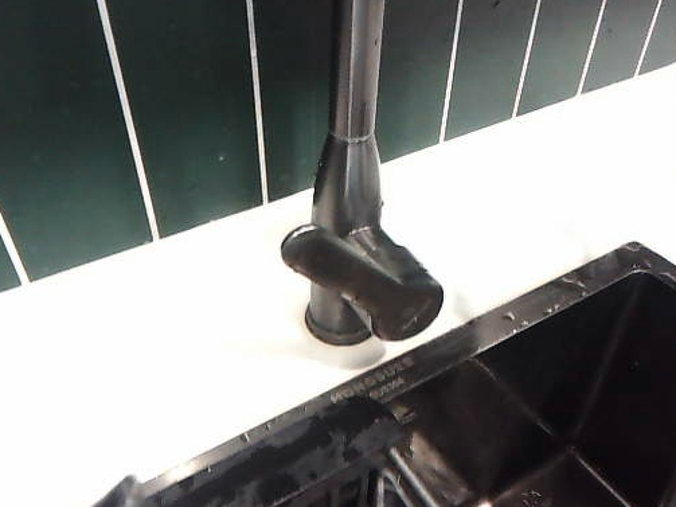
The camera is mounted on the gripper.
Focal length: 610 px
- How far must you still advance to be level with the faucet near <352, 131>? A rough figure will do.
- 24 cm
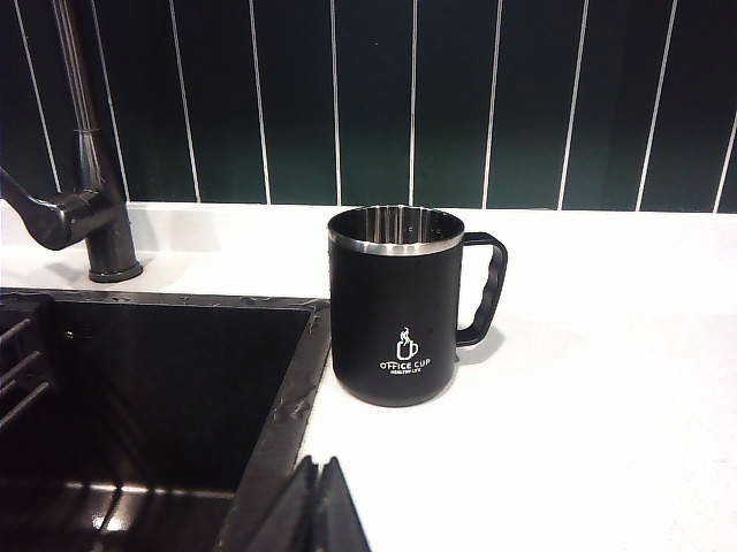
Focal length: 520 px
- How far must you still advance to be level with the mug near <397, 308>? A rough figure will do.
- 18 cm
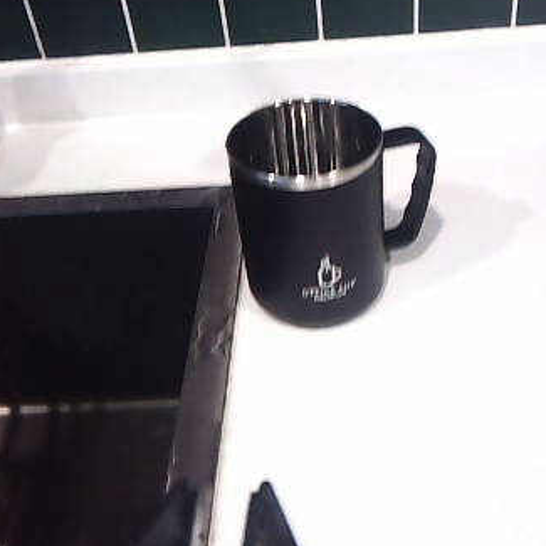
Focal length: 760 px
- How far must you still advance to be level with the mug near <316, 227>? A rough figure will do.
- 27 cm
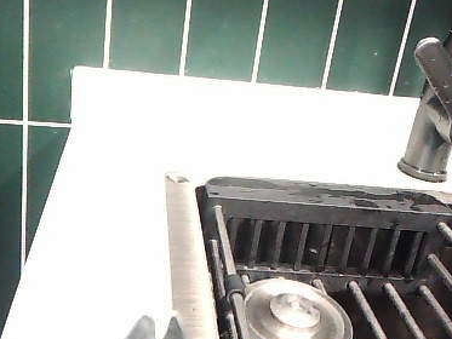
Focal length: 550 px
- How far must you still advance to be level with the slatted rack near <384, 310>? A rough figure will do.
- 26 cm
